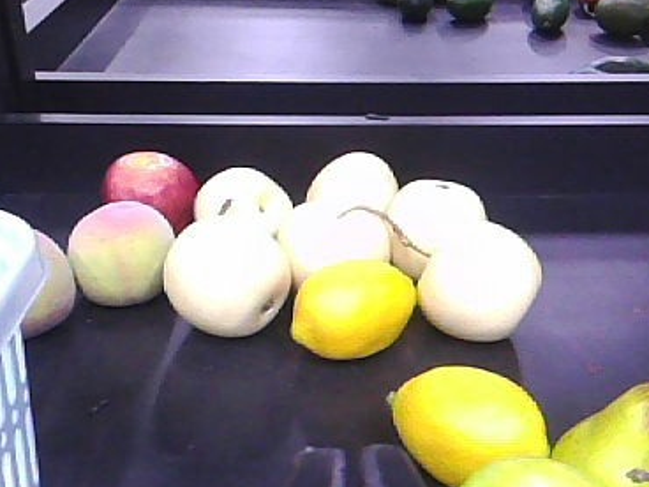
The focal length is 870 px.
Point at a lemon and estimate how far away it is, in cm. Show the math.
Pixel: (462, 419)
Edges: (402, 441), (531, 398)
Span in the image = √((531 − 402)² + (441 − 398)²) = 136 px
Actual span ≈ 7.3 cm
Depth = focal length × actual span / span in the image = 870 × 7.3 / 136 = 46.7 cm
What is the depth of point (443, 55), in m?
1.22
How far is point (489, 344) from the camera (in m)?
0.61
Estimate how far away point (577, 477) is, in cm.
39.5
